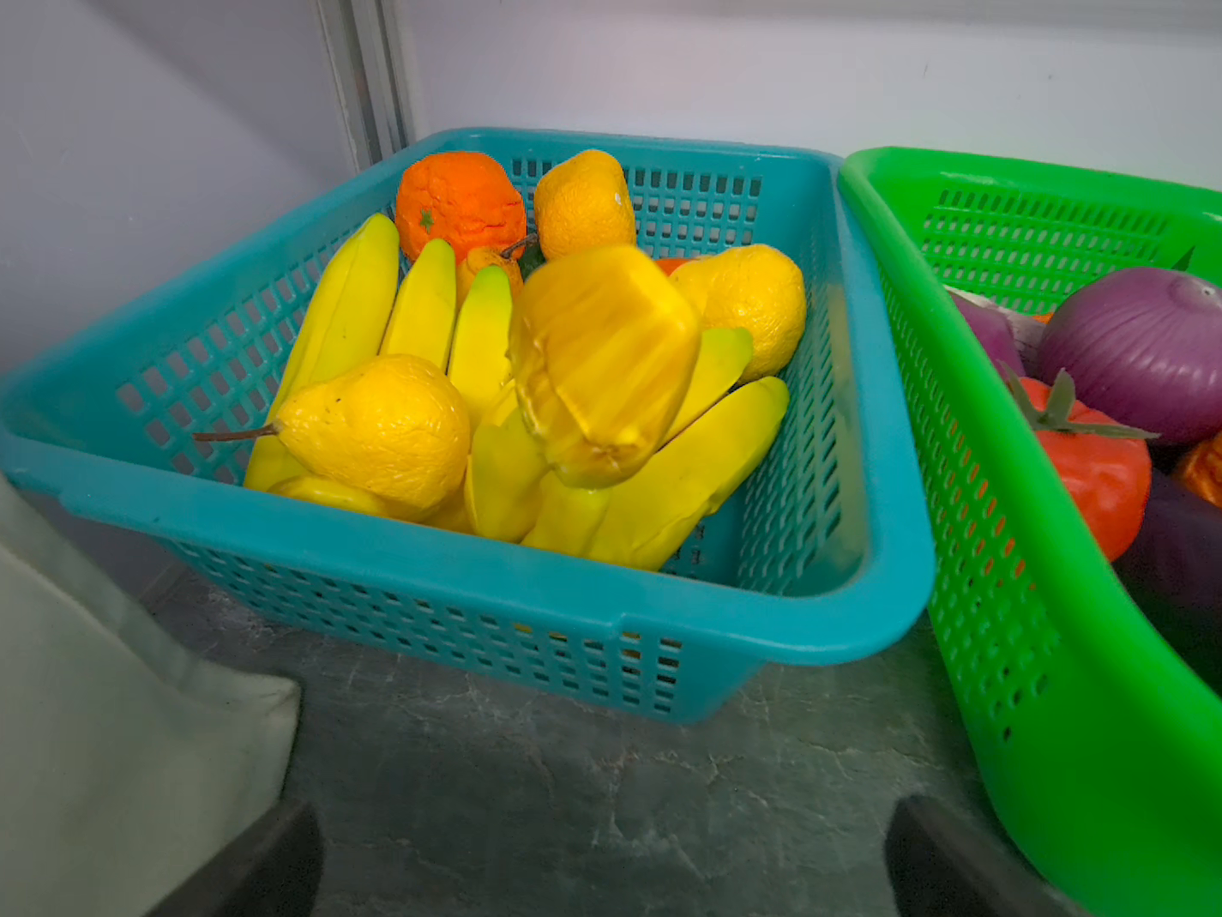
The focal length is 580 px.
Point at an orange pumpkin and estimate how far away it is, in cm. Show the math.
Position in the image: (458, 205)
Opposite edges: (395, 212), (523, 201)
Apparent size = √((523 − 395)² + (212 − 201)²) = 128 px
Physical size ≈ 6.8 cm
Distance = focal length × physical size / apparent size = 580 × 6.8 / 128 = 30.8 cm
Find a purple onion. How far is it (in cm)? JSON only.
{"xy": [1167, 352], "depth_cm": 23.0}
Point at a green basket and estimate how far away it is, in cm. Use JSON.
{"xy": [1184, 830], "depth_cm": 11.1}
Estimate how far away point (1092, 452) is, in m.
0.195
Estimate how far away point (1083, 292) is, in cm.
25.4
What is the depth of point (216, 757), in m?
0.191
